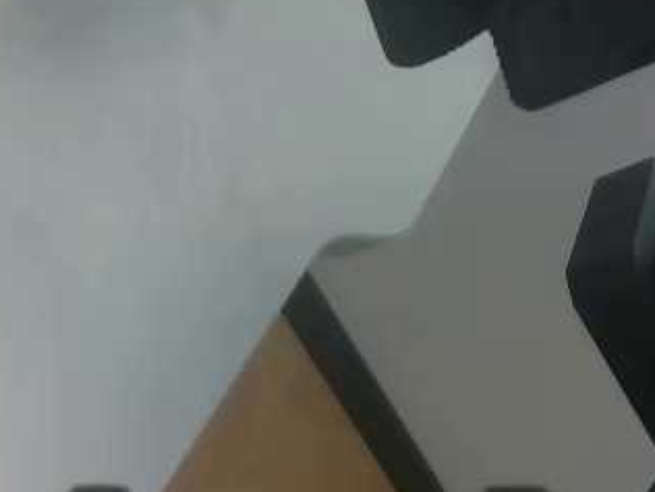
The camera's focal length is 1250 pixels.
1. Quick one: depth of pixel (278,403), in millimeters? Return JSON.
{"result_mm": 1495}
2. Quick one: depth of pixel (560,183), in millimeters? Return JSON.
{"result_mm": 1178}
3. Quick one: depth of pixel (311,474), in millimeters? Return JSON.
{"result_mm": 1518}
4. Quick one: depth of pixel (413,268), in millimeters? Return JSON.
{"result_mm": 1321}
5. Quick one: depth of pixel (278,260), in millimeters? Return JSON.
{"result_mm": 342}
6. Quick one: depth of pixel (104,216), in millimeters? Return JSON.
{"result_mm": 285}
